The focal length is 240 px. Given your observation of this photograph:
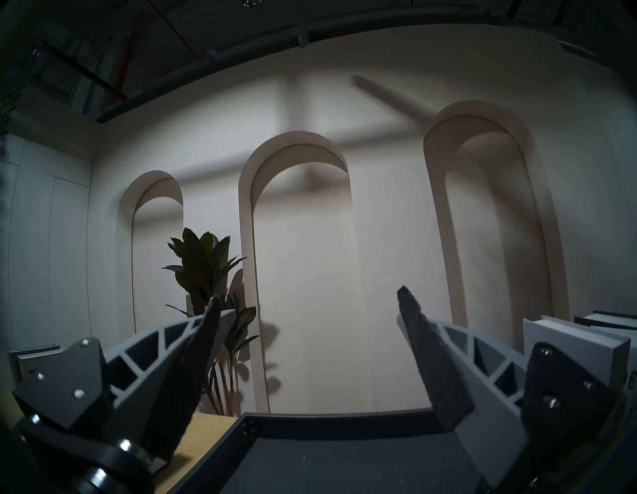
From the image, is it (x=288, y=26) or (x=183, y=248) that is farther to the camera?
(x=288, y=26)

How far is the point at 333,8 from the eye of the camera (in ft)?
9.188

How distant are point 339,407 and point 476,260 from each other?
4.488ft

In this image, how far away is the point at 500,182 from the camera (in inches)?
60.20

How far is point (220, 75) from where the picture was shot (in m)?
1.899

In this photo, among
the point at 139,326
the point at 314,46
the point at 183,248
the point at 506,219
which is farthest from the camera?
the point at 139,326

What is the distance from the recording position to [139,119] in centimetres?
205.2

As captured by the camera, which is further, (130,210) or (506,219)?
(130,210)

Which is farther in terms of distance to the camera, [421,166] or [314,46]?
[314,46]

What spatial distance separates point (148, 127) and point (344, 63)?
5.989 ft

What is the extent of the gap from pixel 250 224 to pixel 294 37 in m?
1.580

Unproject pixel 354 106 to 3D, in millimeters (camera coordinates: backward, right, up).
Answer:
(-1610, 271, 985)

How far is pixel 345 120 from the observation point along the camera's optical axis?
63.54 inches

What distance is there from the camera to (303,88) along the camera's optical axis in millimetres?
1710

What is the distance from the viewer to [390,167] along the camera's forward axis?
151.5cm

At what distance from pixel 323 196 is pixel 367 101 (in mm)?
732

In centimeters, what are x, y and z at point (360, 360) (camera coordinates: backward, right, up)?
(-160.3, 30.8, -76.2)

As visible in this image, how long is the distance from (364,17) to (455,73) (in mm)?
886

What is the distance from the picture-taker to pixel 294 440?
0.445 metres

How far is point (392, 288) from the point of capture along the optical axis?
4.712 feet

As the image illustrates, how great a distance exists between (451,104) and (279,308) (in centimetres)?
186.0

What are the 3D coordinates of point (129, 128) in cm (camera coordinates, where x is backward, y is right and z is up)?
(-207.1, -182.6, 117.7)

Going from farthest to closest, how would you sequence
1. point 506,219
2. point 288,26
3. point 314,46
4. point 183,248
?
1. point 288,26
2. point 314,46
3. point 506,219
4. point 183,248
